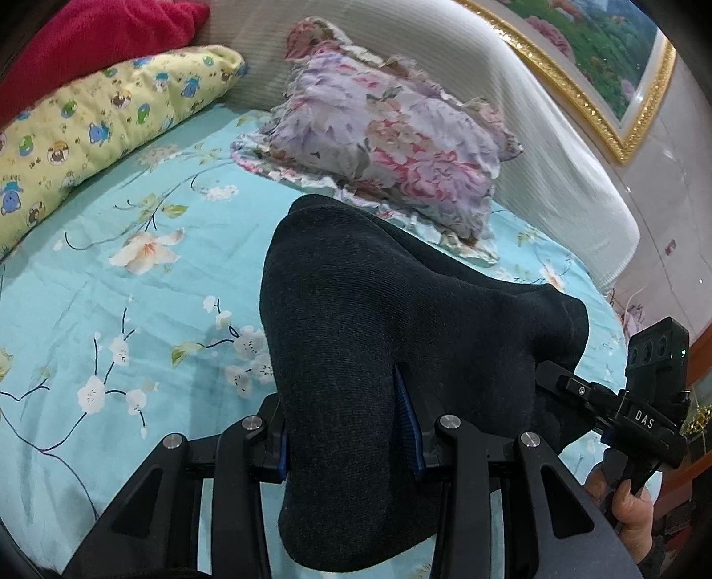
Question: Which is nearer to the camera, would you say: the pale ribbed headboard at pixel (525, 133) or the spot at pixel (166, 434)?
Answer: spot at pixel (166, 434)

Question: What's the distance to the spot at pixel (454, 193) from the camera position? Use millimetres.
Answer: 383

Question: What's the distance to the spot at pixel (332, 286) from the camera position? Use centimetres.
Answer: 10.3

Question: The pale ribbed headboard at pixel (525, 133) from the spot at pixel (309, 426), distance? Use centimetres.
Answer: 61.1

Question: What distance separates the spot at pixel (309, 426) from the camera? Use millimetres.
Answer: 81

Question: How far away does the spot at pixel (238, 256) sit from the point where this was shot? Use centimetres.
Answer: 24.4

